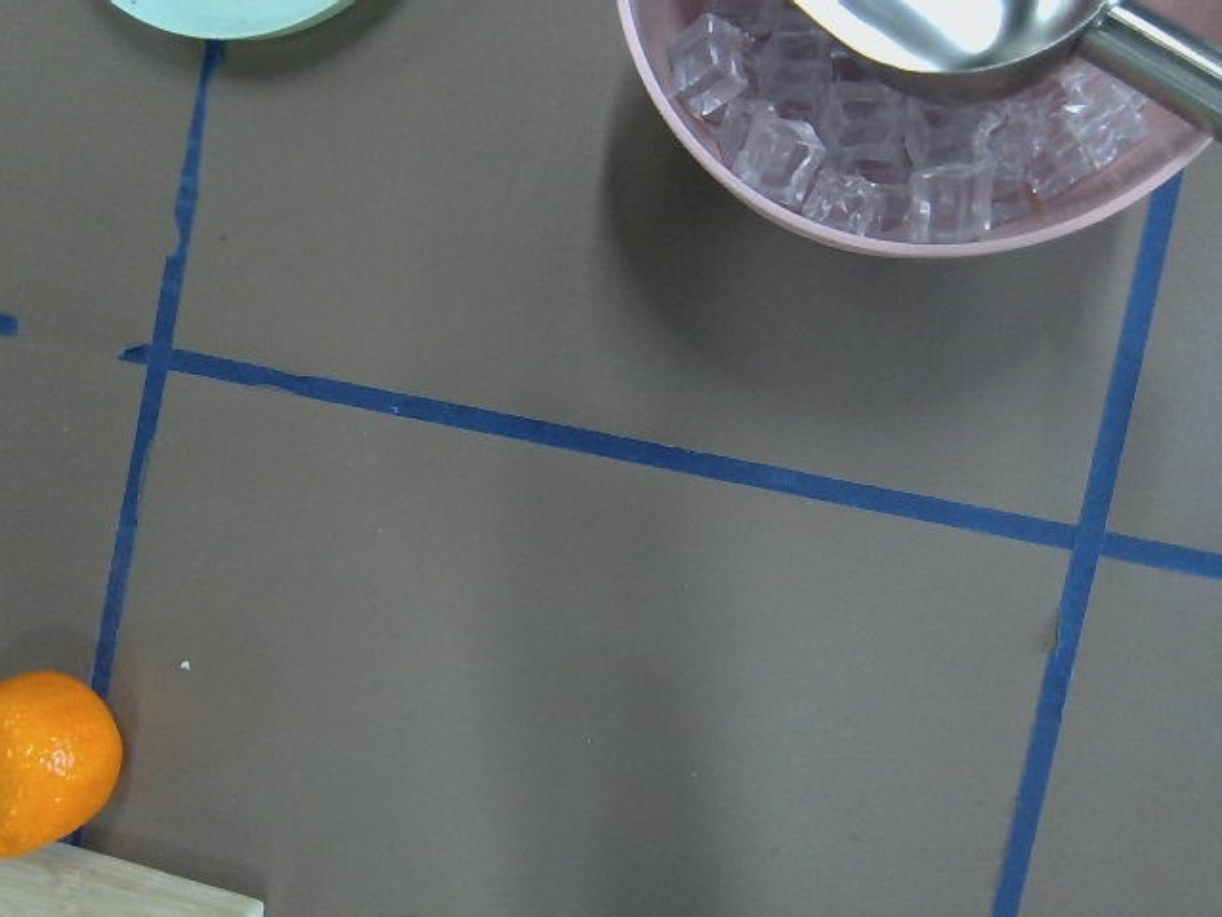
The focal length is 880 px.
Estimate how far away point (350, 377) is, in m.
0.386
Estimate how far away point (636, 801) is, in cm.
37.4
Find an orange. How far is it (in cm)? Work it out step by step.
Pixel: (62, 746)
Edge pixels: (61, 675), (61, 837)
Size in pixels = 837 − 675 = 162 px
True size ≈ 6.7 cm
Depth = focal length × true size ÷ size in pixels = 880 × 6.7 ÷ 162 = 36.4 cm
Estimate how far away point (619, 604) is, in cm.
37.3
